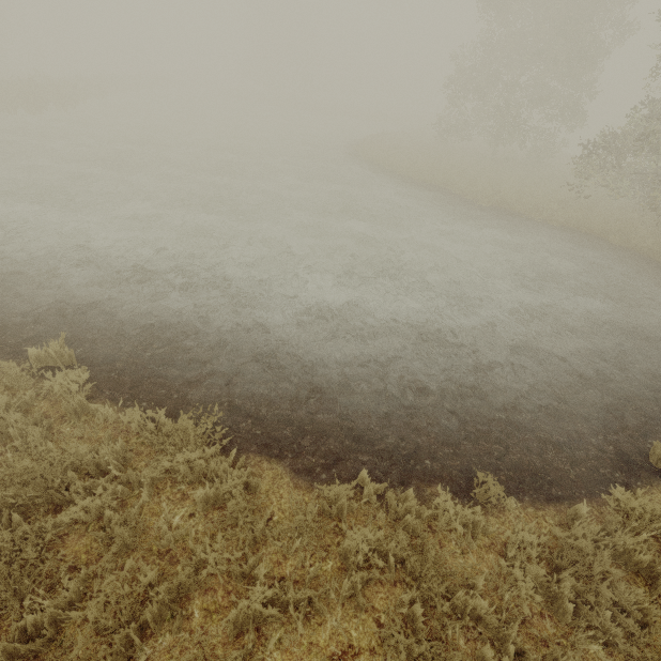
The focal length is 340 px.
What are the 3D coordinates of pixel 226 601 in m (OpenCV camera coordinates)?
(-0.95, 2.46, 3.12)

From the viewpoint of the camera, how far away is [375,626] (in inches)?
122

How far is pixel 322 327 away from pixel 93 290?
4.73 m

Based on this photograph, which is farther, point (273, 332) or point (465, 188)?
point (465, 188)

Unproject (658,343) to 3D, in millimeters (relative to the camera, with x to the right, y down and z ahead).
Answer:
(7332, 297, 7635)

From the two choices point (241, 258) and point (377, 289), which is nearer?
point (377, 289)

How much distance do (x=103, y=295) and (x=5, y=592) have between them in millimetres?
5289

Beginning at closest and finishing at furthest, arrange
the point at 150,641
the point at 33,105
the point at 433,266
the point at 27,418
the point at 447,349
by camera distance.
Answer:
the point at 150,641
the point at 27,418
the point at 447,349
the point at 433,266
the point at 33,105

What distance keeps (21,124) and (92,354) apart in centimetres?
2325

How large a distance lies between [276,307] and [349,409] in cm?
304

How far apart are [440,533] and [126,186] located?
48.2 ft

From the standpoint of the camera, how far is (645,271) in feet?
36.8

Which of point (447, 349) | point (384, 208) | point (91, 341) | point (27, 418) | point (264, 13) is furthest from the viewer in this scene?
point (264, 13)

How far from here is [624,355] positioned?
7.12 meters

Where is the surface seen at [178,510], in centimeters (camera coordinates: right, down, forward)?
(-164, 194, 370)

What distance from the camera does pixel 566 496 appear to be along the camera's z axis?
4.33 m

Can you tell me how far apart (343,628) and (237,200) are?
1294cm

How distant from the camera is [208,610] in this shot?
120 inches

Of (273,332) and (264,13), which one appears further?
(264,13)

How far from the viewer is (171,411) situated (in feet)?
15.6
